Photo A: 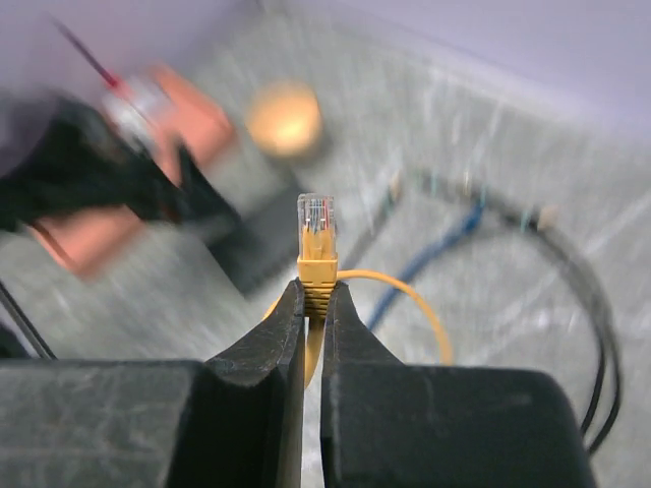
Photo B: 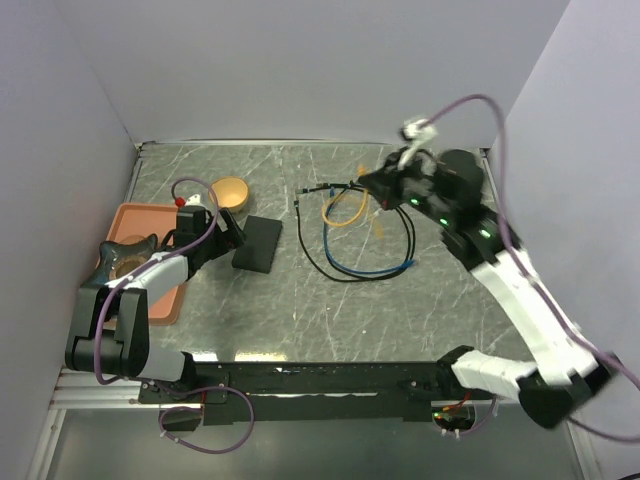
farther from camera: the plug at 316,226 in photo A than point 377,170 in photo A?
no
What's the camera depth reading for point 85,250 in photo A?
roughly 619 mm
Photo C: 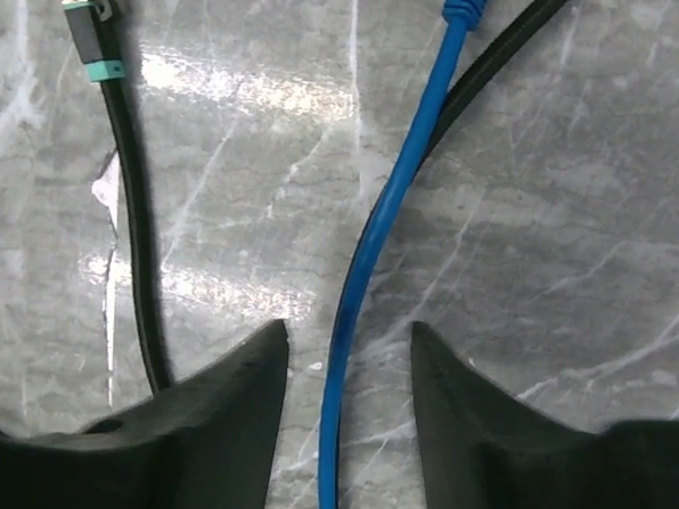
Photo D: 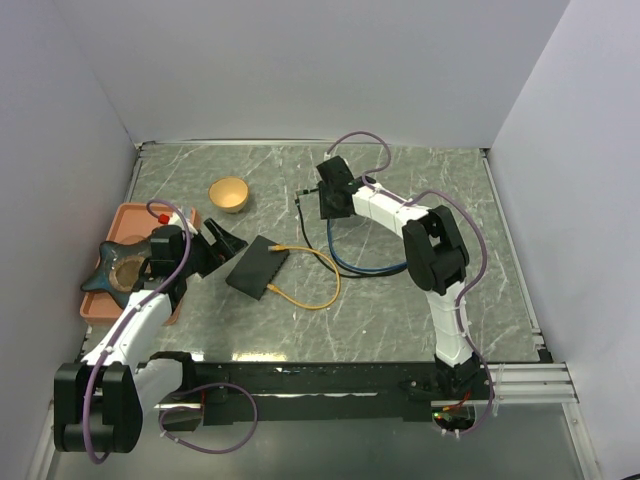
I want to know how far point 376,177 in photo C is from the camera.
roughly 171 mm
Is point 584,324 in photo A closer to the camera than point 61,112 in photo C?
no
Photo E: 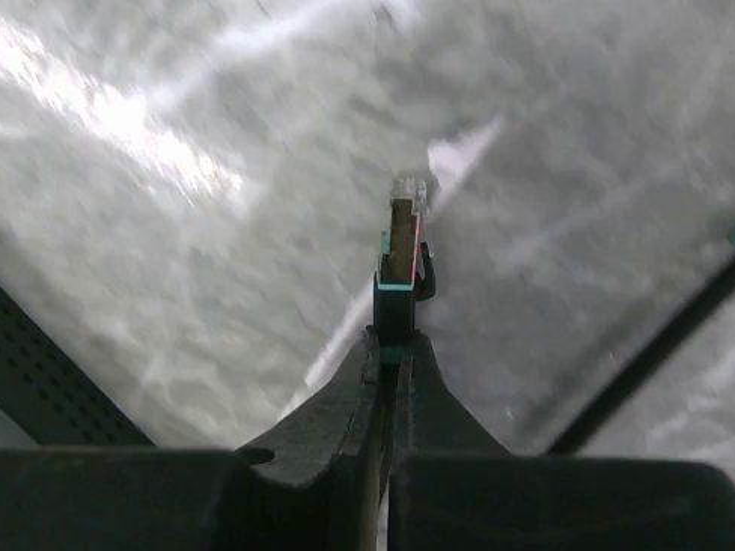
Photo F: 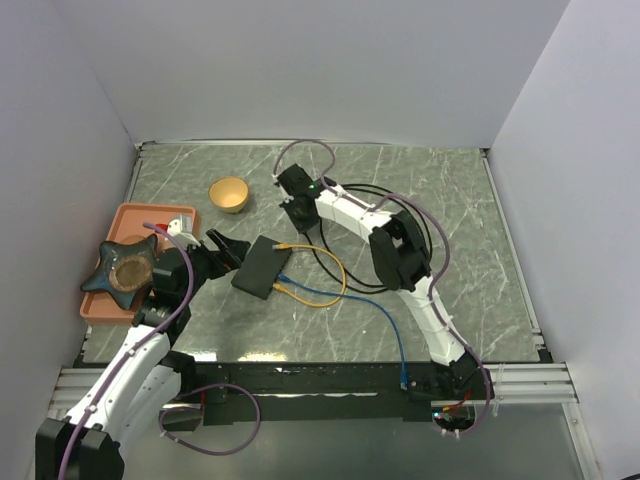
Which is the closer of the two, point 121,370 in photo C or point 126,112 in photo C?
point 126,112 in photo C
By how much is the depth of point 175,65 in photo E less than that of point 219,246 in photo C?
57 mm
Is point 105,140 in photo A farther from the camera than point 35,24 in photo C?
yes
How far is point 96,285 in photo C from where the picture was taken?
roughly 195 mm
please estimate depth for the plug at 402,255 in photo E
roughly 132 mm
